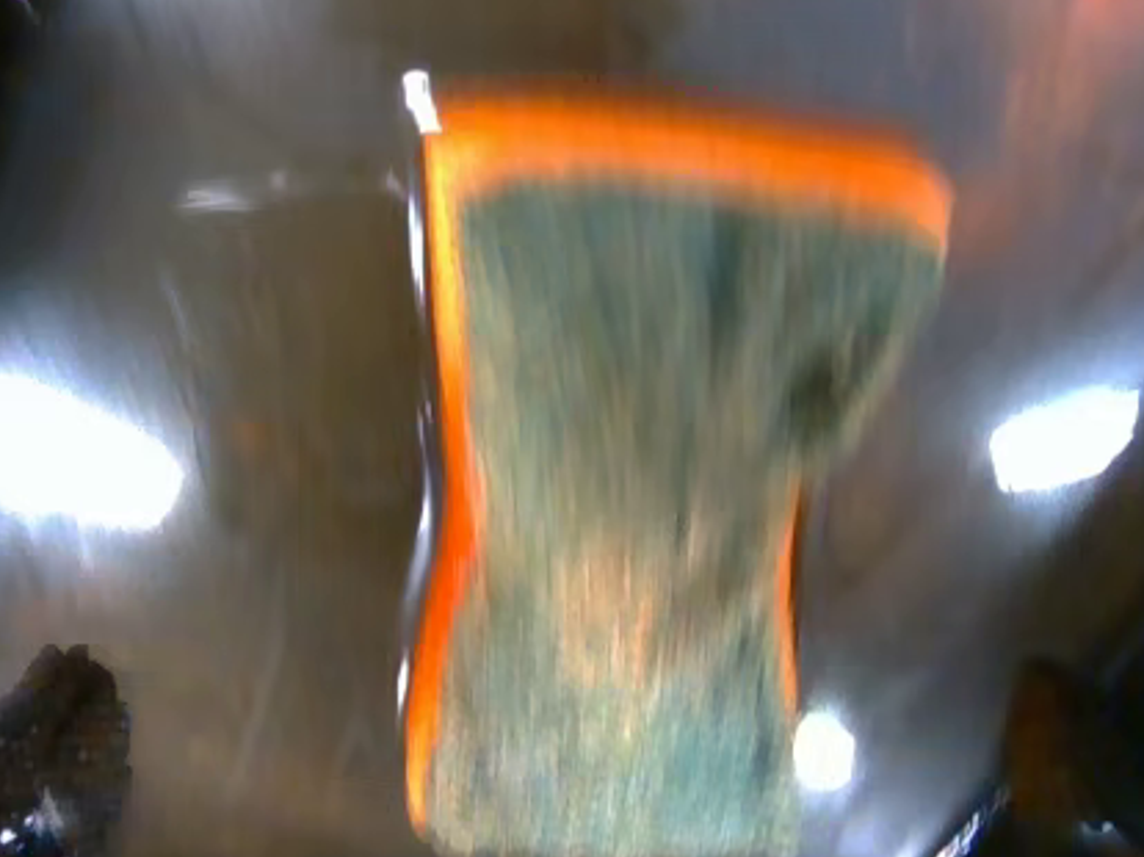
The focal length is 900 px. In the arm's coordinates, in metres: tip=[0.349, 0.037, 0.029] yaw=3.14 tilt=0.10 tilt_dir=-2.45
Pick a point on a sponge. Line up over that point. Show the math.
Sponge: pixel (614, 490)
Spot straight below the gripper: (551, 627)
Gap right in the image: about 0.008 m
Gap up in the image: about 0.018 m
Image right, in the arm's axes = (cos(yaw), sin(yaw)) = (cos(3.14), sin(3.14)) = (-1.000, 0.002)
Image up, in the arm's axes = (-sin(yaw), cos(yaw)) = (-0.002, -1.000)
Move = gap right * image right + gap up * image up = 0.008 * (-1.000, 0.002) + 0.018 * (-0.002, -1.000) = (-0.008, -0.018) m
Goal = tip + move = (0.349, 0.037) + (-0.008, -0.018) = (0.341, 0.019) m
Length of the move = sqrt((-0.008)^2 + (-0.018)^2) = 0.01970 m
Lined up already (within 0.02 m)? 0.01970 < 0.02, so yes
